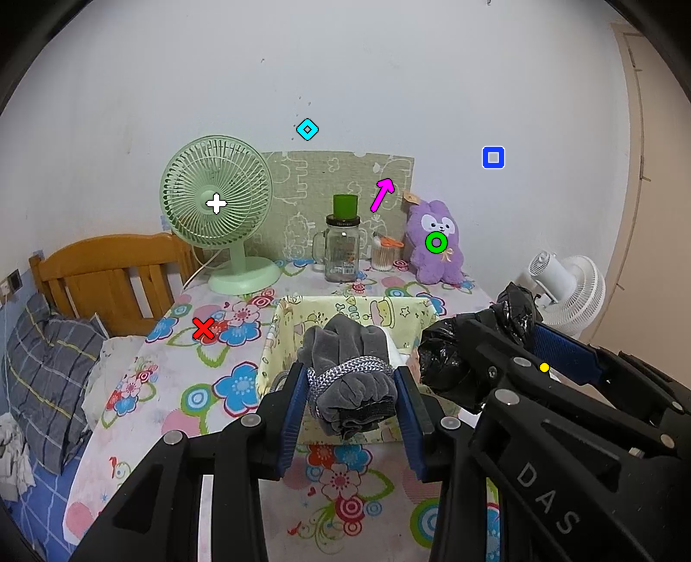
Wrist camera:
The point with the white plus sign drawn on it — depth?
Approximately 38.3 cm.

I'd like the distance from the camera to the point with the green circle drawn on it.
Approximately 57.9 cm.

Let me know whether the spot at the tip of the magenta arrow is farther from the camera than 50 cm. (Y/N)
Y.

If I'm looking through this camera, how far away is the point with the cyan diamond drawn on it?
Approximately 52.6 cm.

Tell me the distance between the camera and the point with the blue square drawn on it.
Approximately 58.6 cm.

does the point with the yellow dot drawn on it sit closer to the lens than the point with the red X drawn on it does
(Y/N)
Y.

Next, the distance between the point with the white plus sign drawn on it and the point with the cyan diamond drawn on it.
Approximately 30.8 cm.

